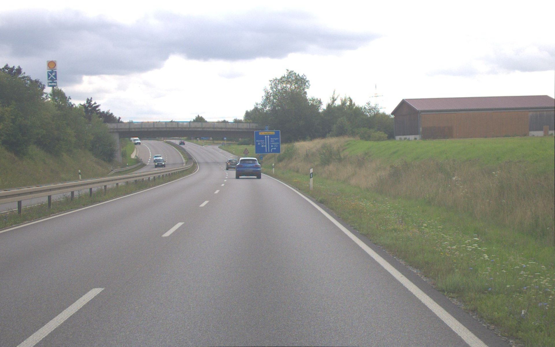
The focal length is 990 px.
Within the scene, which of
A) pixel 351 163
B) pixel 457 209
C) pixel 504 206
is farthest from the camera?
pixel 351 163

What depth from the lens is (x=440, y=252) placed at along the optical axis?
50.3 ft

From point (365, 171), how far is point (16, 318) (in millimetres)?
52396

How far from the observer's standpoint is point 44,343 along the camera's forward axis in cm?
820

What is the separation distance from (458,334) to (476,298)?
2185mm

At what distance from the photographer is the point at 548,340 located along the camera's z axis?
7.99 m

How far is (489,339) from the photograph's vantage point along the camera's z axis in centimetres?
833

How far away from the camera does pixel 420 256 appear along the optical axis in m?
14.9

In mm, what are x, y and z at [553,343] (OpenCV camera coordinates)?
(2193, 1362, 7823)

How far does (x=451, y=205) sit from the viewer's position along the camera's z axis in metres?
29.5

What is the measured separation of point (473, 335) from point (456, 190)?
76.6 ft

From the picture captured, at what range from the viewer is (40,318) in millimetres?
9433

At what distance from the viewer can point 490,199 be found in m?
26.5

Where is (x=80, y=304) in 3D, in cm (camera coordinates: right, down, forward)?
(-202, 139, 1026)

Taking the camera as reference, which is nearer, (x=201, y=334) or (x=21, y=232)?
(x=201, y=334)

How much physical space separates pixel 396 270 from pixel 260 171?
60.3 meters

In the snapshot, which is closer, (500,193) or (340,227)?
(340,227)

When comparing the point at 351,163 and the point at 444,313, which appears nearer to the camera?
the point at 444,313

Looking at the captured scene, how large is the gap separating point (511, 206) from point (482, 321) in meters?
14.7

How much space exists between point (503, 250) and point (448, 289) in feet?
18.5

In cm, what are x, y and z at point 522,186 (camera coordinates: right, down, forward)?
(621, 41, 2491)

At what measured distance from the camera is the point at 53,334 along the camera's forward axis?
860 cm

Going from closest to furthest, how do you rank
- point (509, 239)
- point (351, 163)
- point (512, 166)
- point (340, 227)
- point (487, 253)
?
point (487, 253)
point (509, 239)
point (340, 227)
point (512, 166)
point (351, 163)
